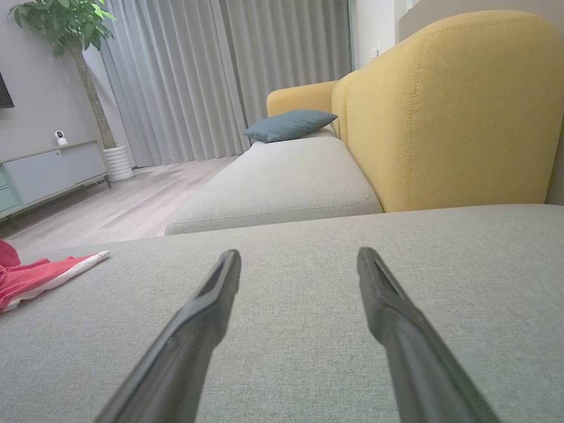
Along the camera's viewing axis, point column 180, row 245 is forty-seven centimetres out.
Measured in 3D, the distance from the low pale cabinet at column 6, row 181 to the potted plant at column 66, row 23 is one hundred seventy-four centimetres.
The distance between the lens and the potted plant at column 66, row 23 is two hundred eighty-four centimetres.
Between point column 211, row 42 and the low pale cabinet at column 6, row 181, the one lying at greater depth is point column 211, row 42.
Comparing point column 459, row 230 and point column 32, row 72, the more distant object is point column 32, row 72.
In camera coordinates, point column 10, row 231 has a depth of two hundred sixteen centimetres.
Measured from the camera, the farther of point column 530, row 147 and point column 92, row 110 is point column 92, row 110.
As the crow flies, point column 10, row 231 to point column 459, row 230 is two hundred eighty-seven centimetres.
